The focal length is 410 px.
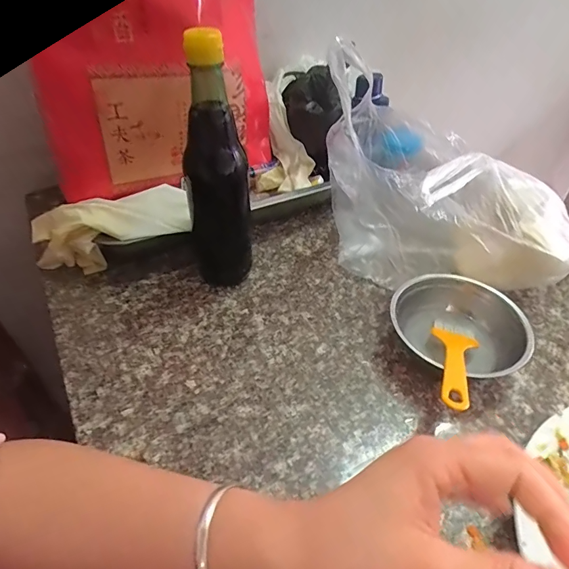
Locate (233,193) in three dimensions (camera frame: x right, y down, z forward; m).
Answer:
(-0.052, -0.093, 0.419)

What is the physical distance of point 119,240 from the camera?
44.4 cm

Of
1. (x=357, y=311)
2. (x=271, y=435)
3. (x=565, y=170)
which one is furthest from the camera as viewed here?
(x=565, y=170)

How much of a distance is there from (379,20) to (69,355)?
28.74 inches

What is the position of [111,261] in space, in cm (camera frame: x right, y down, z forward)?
(-19.9, -2.7, 47.0)

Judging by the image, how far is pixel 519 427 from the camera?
34.1cm

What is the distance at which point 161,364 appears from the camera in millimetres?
379

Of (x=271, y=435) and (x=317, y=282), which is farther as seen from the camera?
(x=317, y=282)

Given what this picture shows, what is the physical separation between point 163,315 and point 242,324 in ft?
0.27

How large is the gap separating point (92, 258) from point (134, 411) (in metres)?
0.20

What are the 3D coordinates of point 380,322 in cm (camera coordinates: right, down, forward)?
(9.8, 3.9, 42.0)

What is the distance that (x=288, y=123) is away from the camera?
1.810ft

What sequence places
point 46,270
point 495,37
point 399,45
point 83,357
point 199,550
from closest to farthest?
point 199,550 < point 83,357 < point 46,270 < point 399,45 < point 495,37

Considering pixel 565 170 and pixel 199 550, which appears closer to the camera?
pixel 199 550

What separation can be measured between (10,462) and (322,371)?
240mm

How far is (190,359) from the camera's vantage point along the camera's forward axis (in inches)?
15.15

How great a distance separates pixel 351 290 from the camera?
455mm

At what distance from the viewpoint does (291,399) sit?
0.35 metres

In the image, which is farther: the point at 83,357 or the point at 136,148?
the point at 136,148

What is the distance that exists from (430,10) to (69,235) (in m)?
0.78

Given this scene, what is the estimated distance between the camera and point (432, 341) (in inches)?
15.86

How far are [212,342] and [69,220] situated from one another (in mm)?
207

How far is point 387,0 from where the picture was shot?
703 mm
